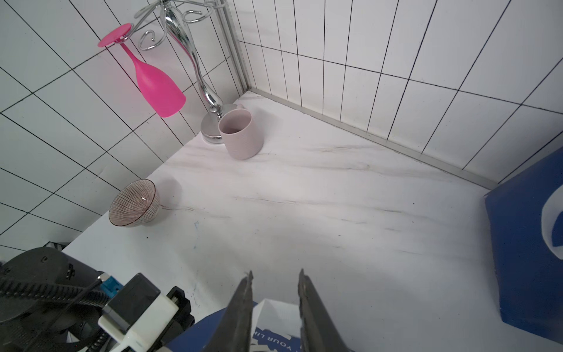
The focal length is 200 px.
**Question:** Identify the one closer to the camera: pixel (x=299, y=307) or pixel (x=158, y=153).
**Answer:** Pixel (x=299, y=307).

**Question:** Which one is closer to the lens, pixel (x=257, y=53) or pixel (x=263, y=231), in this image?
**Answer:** Pixel (x=263, y=231).

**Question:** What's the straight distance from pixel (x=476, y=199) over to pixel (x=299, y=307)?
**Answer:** 45.6cm.

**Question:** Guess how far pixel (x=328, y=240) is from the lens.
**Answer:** 37.7cm.

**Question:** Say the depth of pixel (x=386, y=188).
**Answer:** 40.8cm.

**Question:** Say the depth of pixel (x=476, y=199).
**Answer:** 36.3cm.

